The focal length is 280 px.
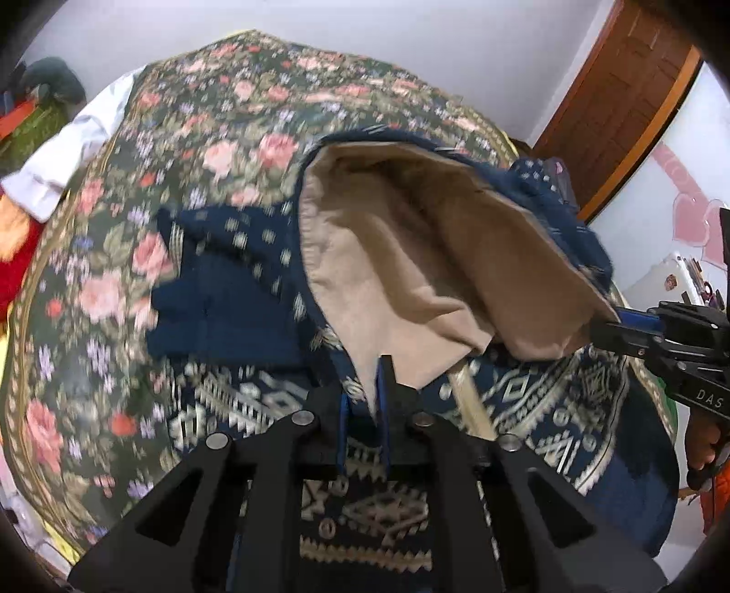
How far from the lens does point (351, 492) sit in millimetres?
136

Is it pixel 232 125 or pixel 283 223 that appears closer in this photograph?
pixel 283 223

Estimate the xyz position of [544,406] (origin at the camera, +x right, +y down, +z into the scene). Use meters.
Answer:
(0.124, 0.078, 0.155)

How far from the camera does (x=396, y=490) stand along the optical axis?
13.5 cm

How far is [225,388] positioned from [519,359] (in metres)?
0.21

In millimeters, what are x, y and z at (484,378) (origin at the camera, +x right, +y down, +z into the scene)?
(82, 58, 174)

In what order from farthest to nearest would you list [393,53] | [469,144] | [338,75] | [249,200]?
[393,53], [338,75], [469,144], [249,200]

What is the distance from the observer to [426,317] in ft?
0.47

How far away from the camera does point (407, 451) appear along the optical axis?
0.07 m

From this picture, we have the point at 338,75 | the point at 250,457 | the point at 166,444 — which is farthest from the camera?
the point at 338,75

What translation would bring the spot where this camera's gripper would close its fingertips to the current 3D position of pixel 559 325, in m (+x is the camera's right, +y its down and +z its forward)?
(0.117, -0.016, 0.009)

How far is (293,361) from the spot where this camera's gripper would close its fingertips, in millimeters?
72

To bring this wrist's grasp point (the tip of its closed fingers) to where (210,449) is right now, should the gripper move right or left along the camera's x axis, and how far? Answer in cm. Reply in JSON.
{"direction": "left", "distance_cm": 4.3}

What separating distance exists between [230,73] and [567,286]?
61.7cm

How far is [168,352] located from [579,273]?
0.26 m

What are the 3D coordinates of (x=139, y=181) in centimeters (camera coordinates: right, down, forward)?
(-28.2, -14.1, 24.4)

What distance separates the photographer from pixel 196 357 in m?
0.17

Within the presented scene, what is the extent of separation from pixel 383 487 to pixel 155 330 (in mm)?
196

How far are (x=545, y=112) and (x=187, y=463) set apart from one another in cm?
260.1

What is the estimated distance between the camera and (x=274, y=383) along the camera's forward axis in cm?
18.0

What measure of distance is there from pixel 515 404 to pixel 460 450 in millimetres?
124

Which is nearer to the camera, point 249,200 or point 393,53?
point 249,200

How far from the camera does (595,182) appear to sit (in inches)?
52.97

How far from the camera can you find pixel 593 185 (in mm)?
1366

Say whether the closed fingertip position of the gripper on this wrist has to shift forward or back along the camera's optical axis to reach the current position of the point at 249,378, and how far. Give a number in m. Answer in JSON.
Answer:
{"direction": "forward", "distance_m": 0.051}

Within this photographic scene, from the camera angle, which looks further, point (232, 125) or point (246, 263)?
point (232, 125)

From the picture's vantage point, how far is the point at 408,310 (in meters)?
0.14
